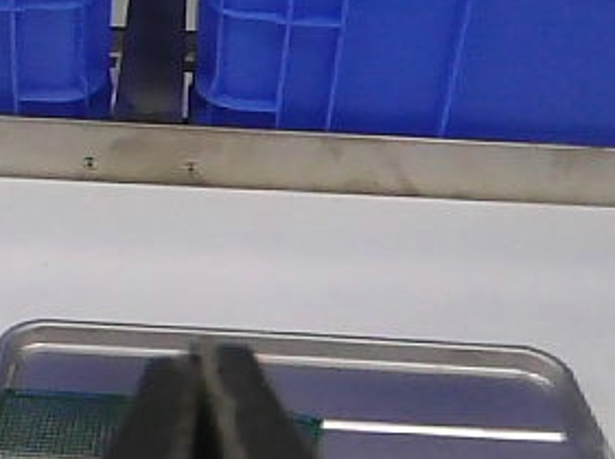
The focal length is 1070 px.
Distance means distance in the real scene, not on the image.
Measured point to point, point (530, 42) and point (281, 245) are 17.4cm apart.
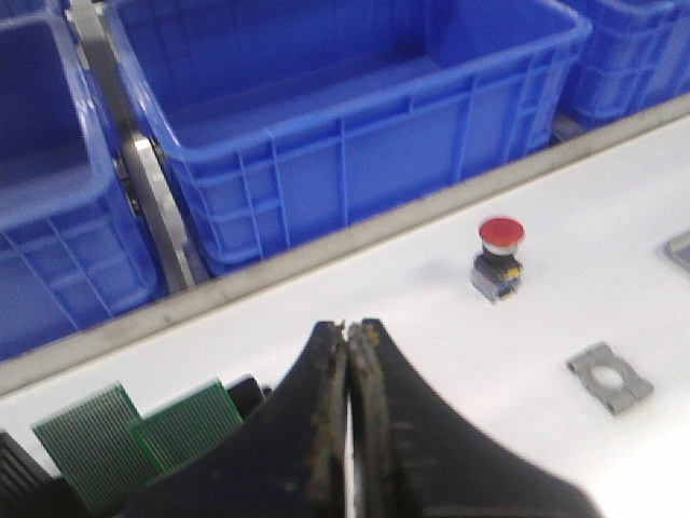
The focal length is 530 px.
Measured point to point, point (652, 300) and point (206, 19) are 57.7cm apart.
